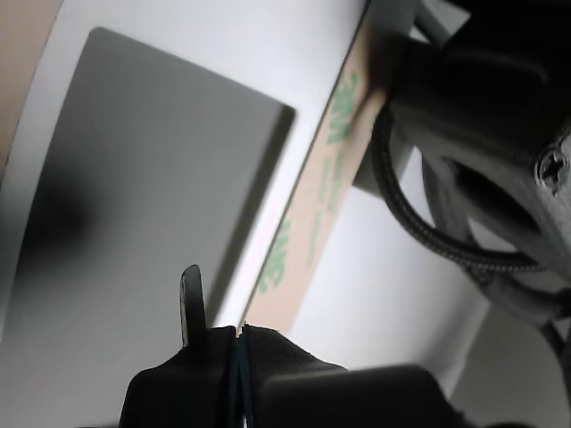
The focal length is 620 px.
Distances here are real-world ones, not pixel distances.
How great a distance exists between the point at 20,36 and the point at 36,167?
0.094 ft

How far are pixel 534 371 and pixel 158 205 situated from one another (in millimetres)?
789

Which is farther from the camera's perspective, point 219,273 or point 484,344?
point 484,344

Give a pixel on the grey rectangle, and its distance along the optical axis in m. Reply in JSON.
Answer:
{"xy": [152, 178], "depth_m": 0.142}

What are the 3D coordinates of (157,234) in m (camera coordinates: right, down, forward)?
(-0.035, 0.002, 0.153)

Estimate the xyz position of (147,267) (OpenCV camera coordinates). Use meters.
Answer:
(-0.038, 0.010, 0.155)

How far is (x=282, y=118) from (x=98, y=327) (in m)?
0.077

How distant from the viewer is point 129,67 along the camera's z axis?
0.397 ft

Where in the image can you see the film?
(312, 214)

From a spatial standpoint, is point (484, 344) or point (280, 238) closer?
point (280, 238)

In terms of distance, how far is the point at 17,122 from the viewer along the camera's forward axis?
10.3 centimetres

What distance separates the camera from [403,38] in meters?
0.204

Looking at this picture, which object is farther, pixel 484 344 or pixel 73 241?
pixel 484 344

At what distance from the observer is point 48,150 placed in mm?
113

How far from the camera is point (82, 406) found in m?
0.155

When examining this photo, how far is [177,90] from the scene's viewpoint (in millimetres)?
136

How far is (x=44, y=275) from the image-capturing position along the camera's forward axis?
127 mm

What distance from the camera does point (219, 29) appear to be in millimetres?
137

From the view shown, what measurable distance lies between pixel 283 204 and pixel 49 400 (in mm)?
94
